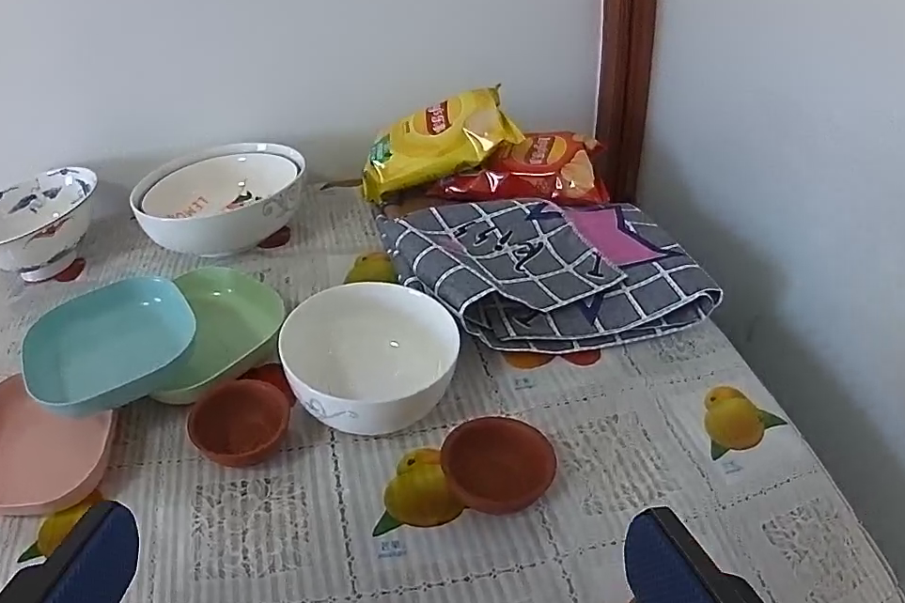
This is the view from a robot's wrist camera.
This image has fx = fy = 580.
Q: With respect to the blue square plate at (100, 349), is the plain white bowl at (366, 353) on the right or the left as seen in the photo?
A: right
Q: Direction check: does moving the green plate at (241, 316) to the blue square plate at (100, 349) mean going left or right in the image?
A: left
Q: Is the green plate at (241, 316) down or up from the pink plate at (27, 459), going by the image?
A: up
